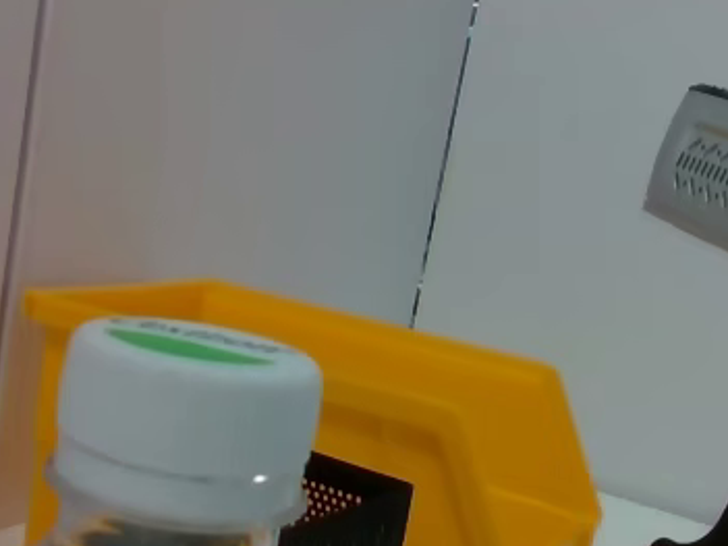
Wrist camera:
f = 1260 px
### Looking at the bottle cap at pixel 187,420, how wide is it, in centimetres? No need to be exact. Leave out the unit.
3

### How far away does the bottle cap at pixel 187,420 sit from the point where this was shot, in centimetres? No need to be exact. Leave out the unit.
14

